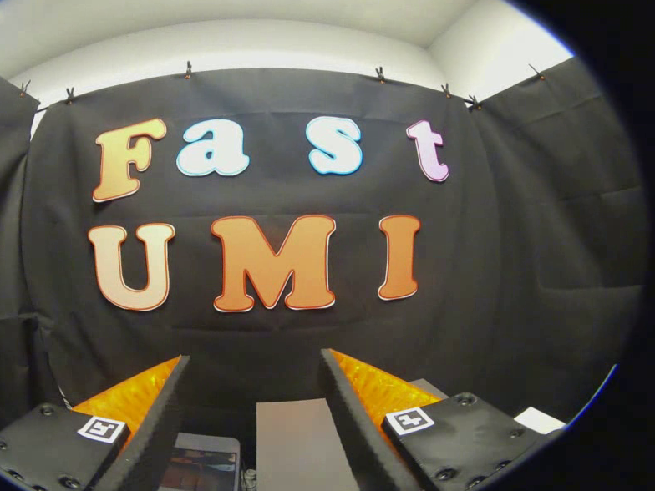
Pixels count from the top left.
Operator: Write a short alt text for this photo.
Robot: Colorful cutout letters hang on a dark backdrop in front of a two-fingered gripper.
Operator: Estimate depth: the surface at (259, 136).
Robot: around 0.819 m
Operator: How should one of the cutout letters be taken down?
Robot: Peel it off gently, without bending it
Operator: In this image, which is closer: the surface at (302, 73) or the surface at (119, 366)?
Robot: the surface at (119, 366)
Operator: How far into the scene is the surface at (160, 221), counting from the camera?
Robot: around 0.717 m
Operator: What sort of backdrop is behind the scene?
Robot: Dark fabric clipped up along the walls
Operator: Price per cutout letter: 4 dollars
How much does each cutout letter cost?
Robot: Each cutout letter costs 4 dollars.
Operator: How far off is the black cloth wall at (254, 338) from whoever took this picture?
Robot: around 0.762 m
